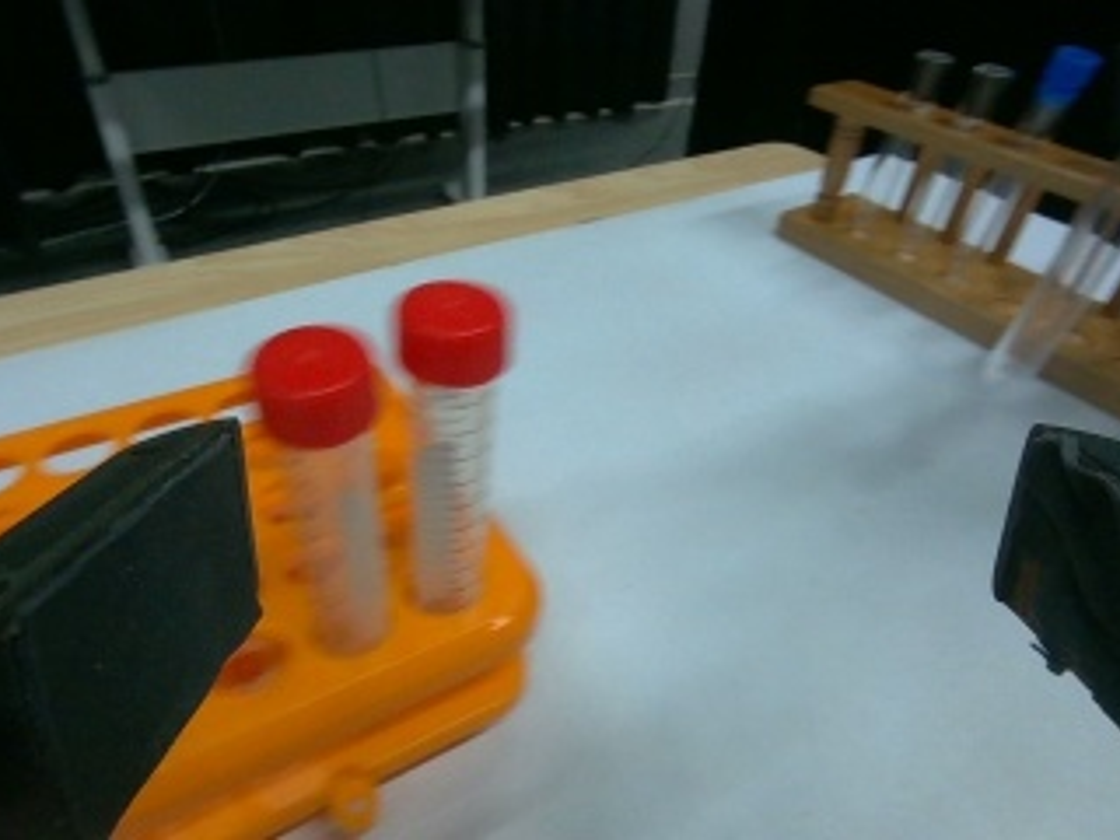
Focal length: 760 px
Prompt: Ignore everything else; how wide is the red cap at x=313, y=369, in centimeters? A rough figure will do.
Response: ~2 centimetres

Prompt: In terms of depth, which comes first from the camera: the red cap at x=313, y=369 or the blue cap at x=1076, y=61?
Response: The red cap

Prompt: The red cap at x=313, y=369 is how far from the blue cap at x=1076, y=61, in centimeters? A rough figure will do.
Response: ~34 centimetres

